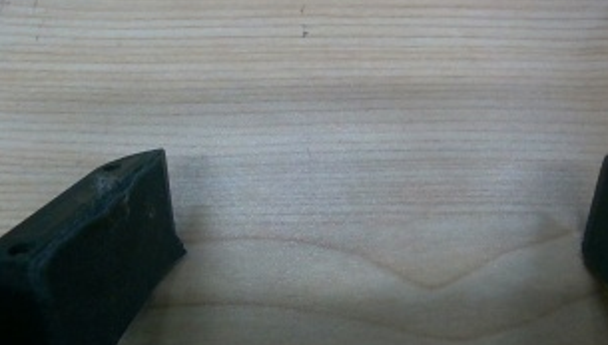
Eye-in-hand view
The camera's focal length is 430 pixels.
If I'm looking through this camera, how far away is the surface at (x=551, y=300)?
roughly 9.1 cm
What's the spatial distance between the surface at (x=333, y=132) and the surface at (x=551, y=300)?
roughly 6.2 cm
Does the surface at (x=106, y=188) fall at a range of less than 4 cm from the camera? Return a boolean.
false
